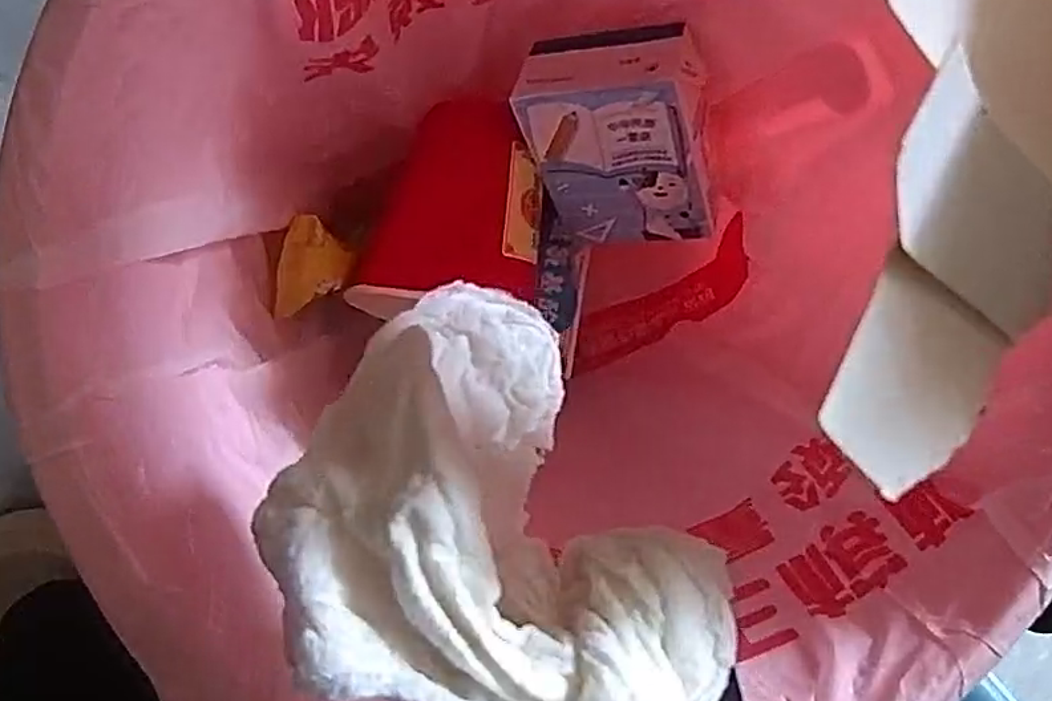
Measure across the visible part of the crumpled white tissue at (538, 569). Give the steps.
Actual span ≈ 6.4 cm
Endpoints: (309, 434), (730, 683)
Span in pixels = sqrt((730 - 309)^2 + (683 - 434)^2) = 489 px
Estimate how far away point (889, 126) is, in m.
0.237
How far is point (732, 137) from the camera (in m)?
0.316
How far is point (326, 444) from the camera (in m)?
0.103
